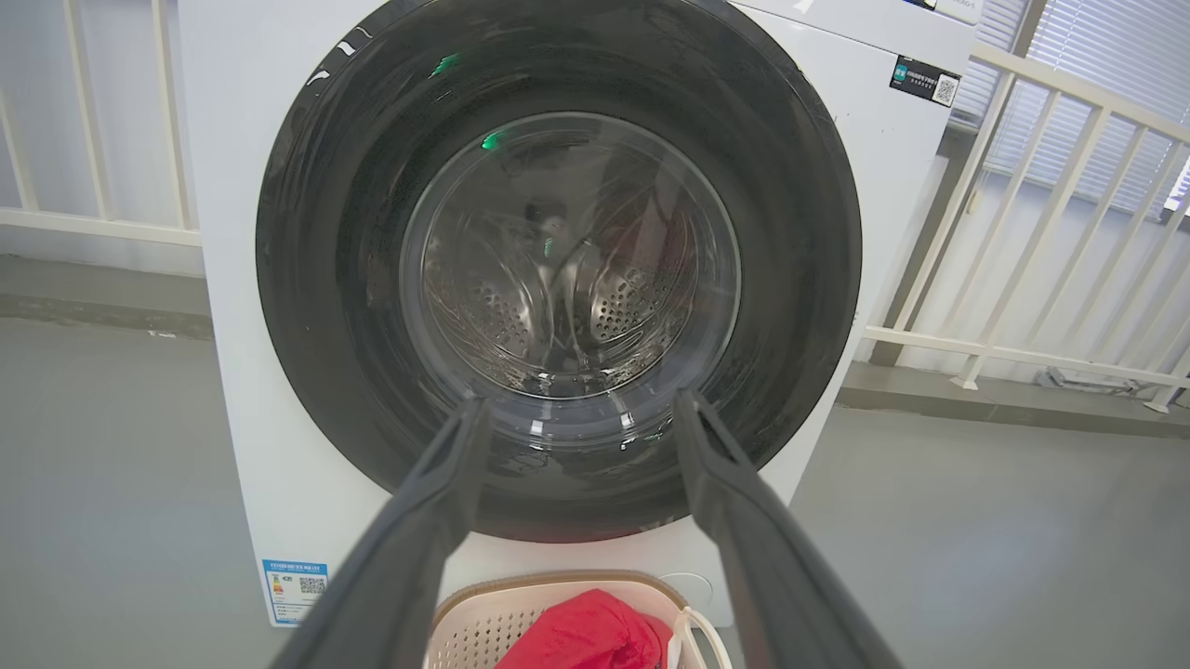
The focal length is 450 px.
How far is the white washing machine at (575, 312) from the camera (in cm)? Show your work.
True size: about 57.0 cm
Edge pixels: (213, 312), (868, 312)
Size in the image = 868 - 213 = 655 px
Distance from the camera = focal length * true size / size in the image = 450 * 57.0 / 655 = 39.2 cm
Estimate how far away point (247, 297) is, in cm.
34.9
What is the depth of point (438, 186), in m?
0.34
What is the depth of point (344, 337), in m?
0.35
